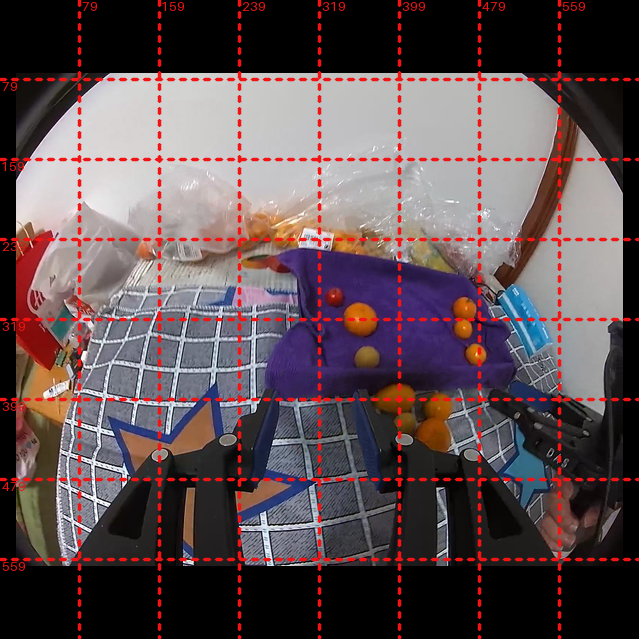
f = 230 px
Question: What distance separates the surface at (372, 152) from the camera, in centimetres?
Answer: 27.0

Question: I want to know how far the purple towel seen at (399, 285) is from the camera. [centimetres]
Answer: 36.8

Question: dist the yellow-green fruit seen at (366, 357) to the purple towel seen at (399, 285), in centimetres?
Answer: 19.0

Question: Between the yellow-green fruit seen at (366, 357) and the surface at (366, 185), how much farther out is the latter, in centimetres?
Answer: 10.3

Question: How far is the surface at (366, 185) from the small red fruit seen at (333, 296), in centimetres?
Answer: 22.9

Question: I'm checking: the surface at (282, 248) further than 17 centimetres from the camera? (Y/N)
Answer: Y

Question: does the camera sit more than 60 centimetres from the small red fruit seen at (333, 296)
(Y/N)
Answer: N

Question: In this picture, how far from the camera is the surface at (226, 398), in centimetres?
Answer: 20.5

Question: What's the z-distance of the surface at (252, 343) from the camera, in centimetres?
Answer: 24.8

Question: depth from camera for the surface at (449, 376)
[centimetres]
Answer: 23.9

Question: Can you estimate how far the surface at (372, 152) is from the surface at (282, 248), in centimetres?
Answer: 22.8

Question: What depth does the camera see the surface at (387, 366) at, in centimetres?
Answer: 26.1

